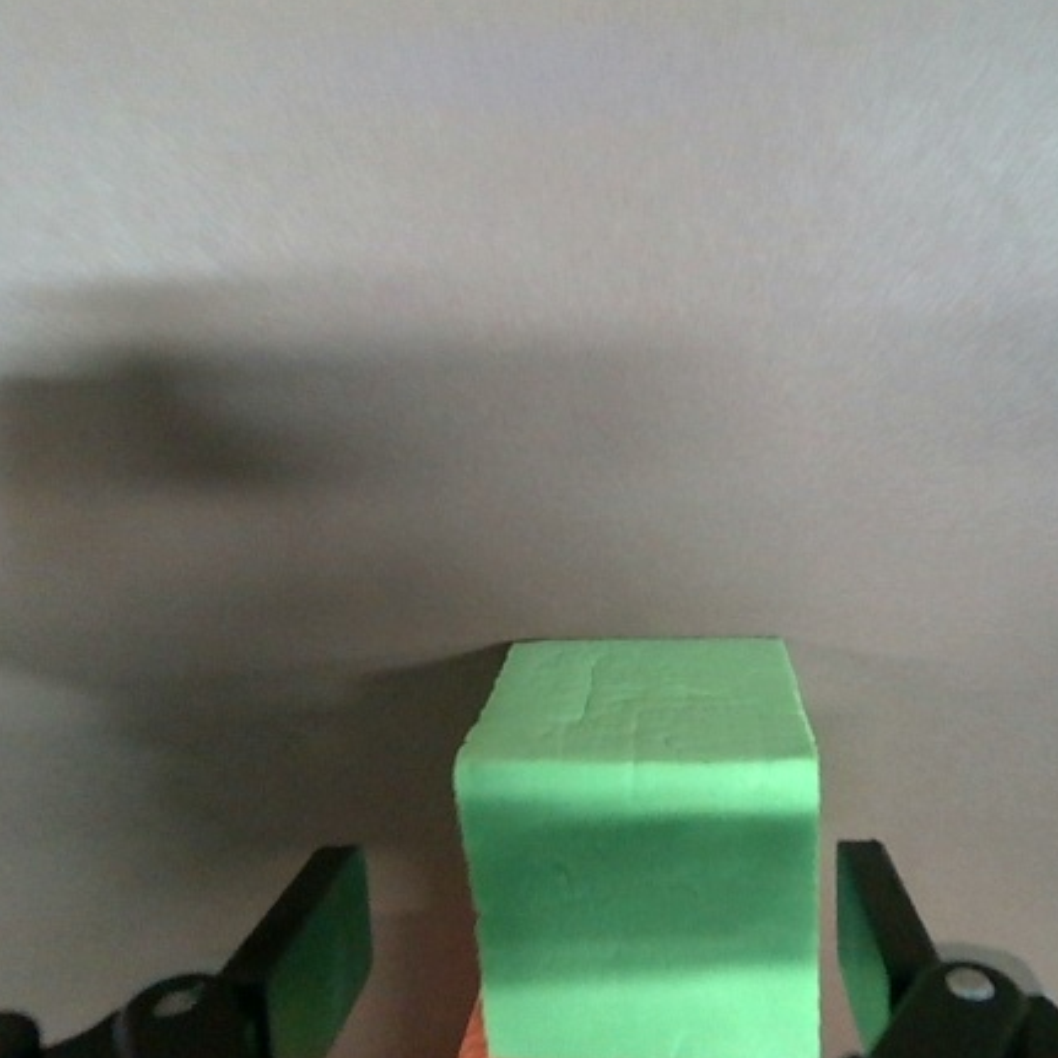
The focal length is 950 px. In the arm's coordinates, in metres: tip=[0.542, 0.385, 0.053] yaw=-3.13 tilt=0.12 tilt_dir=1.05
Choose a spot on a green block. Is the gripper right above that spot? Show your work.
Green block: at (637, 776)
Where the gripper would land: (603, 867)
Gap right in the picture ≈ 0.007 m
Gap up in the picture ≈ 0.023 m
Picture right, in the arm's axes = (cos(yaw), sin(yaw)) = (cos(-3.13), sin(-3.13)) = (-1.000, -0.012)
Picture up, in the arm's axes = (-sin(yaw), cos(yaw)) = (0.012, -1.000)
Move = gap right * picture right + gap up * picture up = 0.007 * (-1.000, -0.012) + 0.023 * (0.012, -1.000) = (-0.007, -0.023) m
Target = tip + move = (0.542, 0.385) + (-0.007, -0.023) = (0.535, 0.362) m
Distance to move = sqrt((-0.007)^2 + (-0.023)^2) = 0.024 m
Lined up (within 0.02 m)? 0.024 >= 0.02, so no
